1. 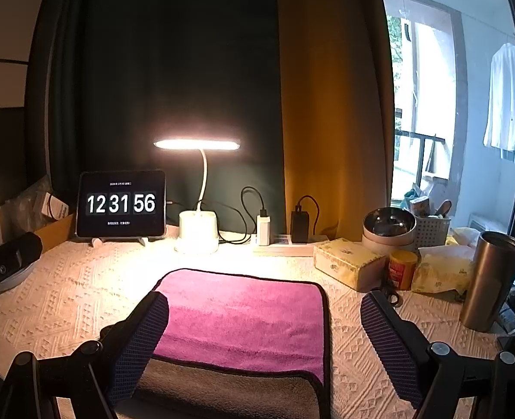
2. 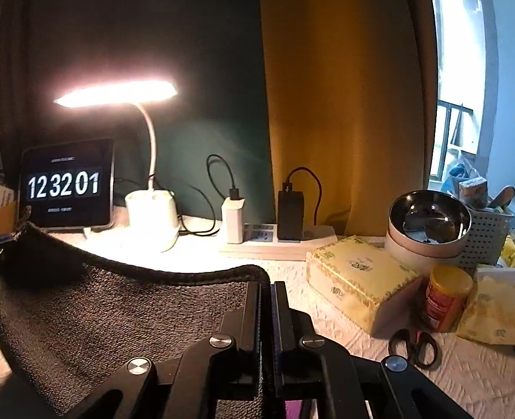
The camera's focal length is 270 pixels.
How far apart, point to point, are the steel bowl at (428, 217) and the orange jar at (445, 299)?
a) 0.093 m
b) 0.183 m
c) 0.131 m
c)
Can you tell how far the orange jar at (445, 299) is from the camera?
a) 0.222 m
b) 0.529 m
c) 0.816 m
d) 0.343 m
a)
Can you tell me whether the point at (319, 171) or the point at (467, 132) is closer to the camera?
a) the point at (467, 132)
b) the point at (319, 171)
b)
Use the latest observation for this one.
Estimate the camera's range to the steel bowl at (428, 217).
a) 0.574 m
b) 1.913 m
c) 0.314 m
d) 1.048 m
c)
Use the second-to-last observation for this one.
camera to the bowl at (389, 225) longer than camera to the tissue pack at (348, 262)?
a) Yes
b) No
a)
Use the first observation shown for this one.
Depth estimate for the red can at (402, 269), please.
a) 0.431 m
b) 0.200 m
a)
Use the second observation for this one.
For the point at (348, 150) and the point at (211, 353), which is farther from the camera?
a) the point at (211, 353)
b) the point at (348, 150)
b)
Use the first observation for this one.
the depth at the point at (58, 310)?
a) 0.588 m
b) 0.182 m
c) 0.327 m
c)
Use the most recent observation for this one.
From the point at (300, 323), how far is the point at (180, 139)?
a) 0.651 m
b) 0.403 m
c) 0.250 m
b)
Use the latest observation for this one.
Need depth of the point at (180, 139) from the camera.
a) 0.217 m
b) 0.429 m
b)
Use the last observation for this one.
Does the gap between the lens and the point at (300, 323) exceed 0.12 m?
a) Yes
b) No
b)
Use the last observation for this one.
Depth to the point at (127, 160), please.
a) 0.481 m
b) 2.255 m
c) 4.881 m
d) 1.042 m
a)
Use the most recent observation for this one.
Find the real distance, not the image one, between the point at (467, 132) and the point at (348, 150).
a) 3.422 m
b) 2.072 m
b)
